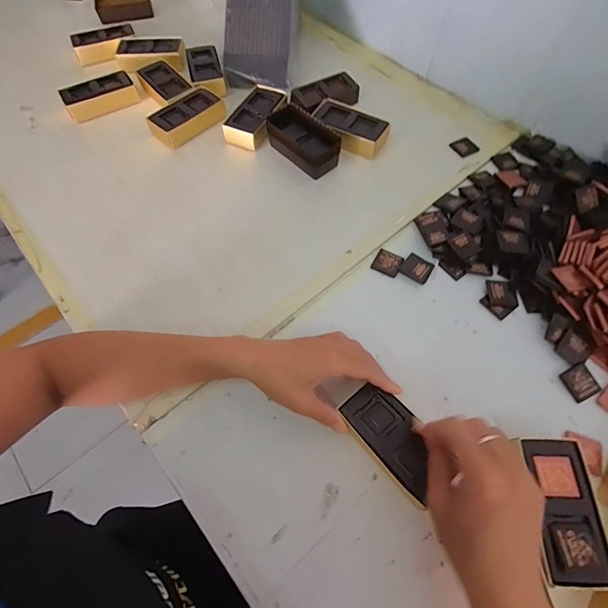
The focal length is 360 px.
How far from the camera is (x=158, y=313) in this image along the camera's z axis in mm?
445

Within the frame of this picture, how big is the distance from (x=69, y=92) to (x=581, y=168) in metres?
0.831

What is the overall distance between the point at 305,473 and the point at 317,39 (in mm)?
805

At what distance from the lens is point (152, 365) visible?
0.352m

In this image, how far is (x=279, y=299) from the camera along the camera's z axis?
44.7cm

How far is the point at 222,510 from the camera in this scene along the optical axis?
34.4 cm

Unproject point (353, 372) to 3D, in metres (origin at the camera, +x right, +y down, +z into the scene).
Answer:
(0.047, 0.065, 0.343)

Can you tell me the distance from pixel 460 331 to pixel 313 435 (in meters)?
0.211

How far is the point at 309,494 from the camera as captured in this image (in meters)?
0.350

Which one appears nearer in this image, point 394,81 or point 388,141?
point 388,141

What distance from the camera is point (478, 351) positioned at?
0.418m

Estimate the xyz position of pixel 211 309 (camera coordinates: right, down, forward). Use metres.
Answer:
(-0.113, 0.007, 0.442)

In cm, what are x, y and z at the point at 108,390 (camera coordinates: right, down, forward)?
(-19.3, 8.6, 35.8)

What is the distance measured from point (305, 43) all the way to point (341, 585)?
2.854ft

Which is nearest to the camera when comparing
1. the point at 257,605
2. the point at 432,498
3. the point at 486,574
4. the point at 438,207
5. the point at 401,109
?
the point at 486,574

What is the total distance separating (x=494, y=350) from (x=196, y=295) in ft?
1.189

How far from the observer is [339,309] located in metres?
0.443

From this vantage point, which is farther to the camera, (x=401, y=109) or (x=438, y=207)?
(x=401, y=109)

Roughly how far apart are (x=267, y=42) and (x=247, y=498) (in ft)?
2.242

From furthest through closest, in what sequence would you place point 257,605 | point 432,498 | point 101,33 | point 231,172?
point 101,33, point 231,172, point 257,605, point 432,498

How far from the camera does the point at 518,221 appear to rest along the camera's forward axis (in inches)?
18.58

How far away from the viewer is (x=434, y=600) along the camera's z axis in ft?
1.020

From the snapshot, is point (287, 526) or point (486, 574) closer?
point (486, 574)
